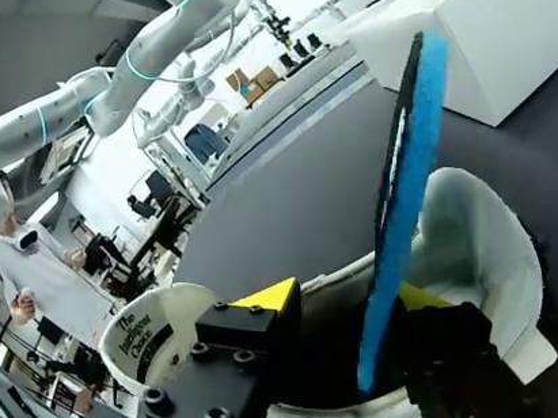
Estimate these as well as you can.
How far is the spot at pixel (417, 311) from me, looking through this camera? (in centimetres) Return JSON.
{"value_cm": 8.0}
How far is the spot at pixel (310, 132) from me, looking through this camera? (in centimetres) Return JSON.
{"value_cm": 68.0}
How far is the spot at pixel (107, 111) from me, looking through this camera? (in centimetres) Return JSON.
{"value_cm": 55.2}
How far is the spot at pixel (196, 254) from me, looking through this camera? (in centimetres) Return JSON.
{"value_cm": 67.9}
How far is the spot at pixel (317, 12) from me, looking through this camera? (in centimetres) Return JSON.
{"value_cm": 301.5}
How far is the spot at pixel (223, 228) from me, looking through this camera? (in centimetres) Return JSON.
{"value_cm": 65.4}
